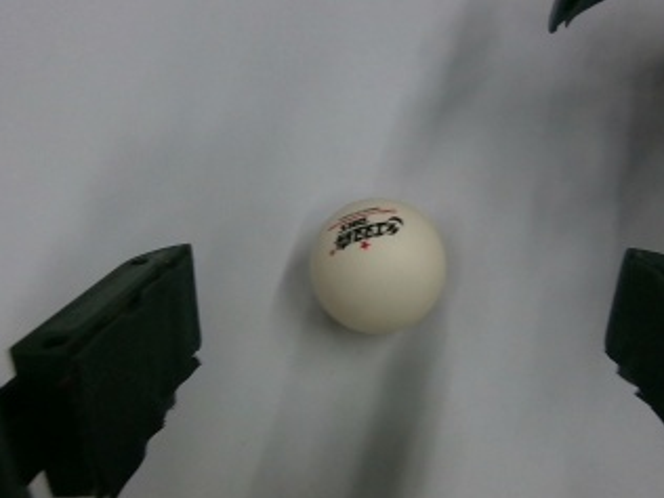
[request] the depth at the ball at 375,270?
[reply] roughly 118 mm
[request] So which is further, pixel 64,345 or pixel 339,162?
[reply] pixel 339,162
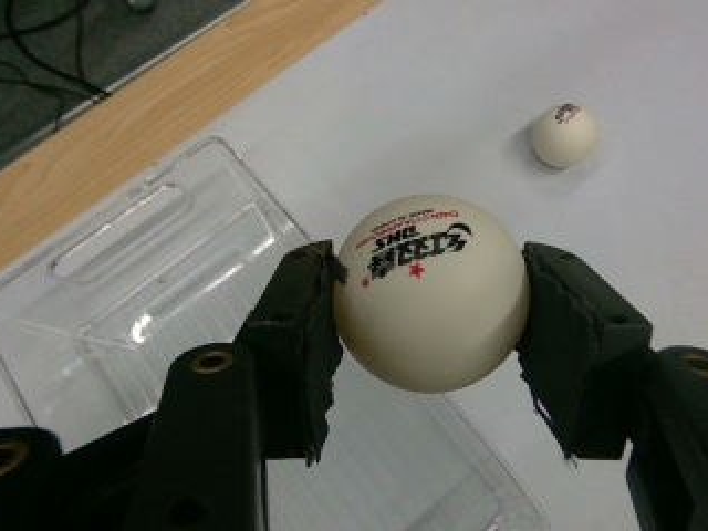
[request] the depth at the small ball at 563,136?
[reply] roughly 287 mm
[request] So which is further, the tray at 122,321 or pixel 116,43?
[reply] pixel 116,43
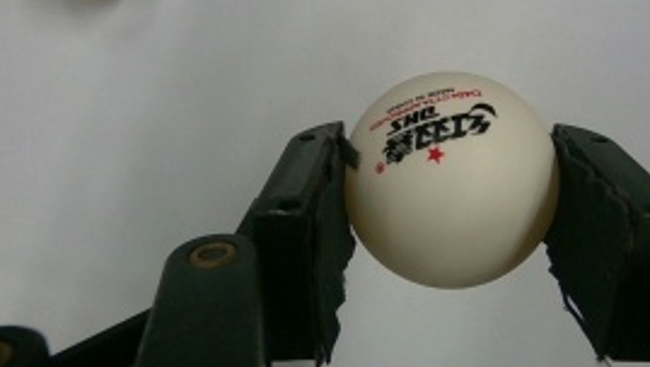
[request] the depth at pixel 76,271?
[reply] roughly 234 mm
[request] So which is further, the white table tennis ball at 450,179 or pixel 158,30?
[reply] pixel 158,30
